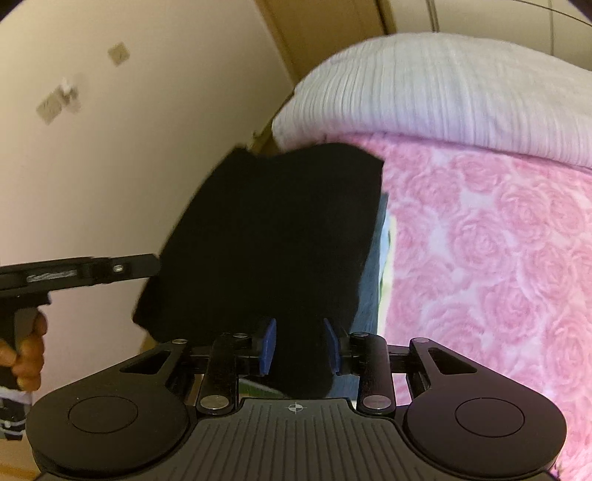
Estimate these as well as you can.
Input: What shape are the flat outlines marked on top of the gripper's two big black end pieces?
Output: They are oval.
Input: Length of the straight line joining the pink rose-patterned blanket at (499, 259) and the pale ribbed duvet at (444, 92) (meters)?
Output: 0.375 metres.
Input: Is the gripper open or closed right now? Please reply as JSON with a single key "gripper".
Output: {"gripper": "open"}
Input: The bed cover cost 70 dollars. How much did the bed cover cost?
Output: The bed cover cost 70 dollars.
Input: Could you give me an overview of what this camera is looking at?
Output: The view looks over a black two-fingered gripper toward a bed with a pink rose-patterned cover and a pale striped, puffy piece of bedding. A dark, flat fabric-like item lies between the bed and a plain wall, with something blue peeking out beside it. At the left edge, a person's fingers are visible near a black bar.
